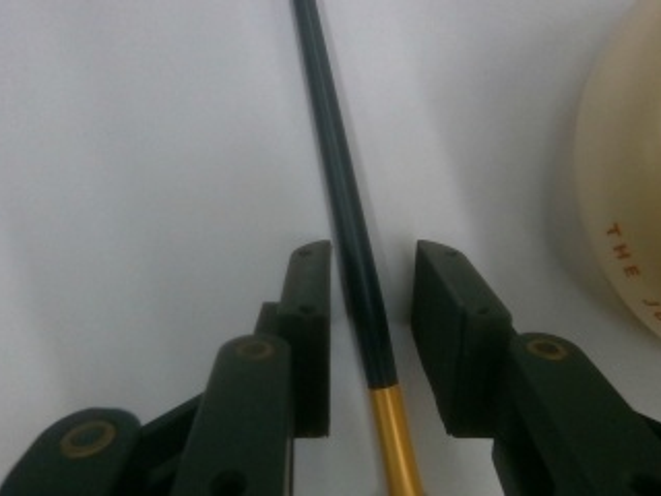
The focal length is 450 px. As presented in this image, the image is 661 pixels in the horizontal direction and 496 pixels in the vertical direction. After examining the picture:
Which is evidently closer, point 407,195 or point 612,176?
point 612,176

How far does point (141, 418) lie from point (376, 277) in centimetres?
6.9

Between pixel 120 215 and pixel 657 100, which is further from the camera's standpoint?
pixel 120 215

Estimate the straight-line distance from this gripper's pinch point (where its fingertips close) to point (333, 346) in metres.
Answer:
0.018

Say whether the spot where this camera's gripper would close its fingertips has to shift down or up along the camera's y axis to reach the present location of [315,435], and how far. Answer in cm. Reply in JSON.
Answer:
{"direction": "down", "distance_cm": 2.3}

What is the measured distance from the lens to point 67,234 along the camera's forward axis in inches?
4.39

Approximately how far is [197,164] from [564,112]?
0.094 metres

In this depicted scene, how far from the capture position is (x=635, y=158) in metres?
0.084

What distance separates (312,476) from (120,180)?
88 mm

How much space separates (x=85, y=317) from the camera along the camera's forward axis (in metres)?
0.112

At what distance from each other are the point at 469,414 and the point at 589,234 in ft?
0.168

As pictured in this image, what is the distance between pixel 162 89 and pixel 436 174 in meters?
0.072

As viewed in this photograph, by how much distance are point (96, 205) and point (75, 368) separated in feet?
0.135

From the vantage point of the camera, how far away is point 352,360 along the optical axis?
11.2 cm

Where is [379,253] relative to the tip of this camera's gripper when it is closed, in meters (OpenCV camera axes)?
(0.003, -0.007, 0.000)

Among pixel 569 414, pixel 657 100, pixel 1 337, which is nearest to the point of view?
pixel 569 414

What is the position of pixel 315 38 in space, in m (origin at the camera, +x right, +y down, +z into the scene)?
(-0.004, -0.051, 0.109)

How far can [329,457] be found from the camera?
4.41 inches

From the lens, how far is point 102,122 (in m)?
0.111

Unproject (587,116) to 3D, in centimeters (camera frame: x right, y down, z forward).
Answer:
(5.6, -2.9, 9.7)

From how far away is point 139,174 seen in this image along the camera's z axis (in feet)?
0.366

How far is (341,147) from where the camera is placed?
0.108 m

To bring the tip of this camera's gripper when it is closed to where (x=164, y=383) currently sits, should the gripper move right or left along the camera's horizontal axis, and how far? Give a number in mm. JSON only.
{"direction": "left", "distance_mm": 51}

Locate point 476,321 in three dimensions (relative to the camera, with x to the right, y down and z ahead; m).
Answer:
(0.023, 0.011, 0.069)

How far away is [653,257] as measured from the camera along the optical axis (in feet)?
0.275

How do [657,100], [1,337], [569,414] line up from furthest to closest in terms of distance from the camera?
[1,337] → [657,100] → [569,414]

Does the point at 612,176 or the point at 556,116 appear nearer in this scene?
the point at 612,176
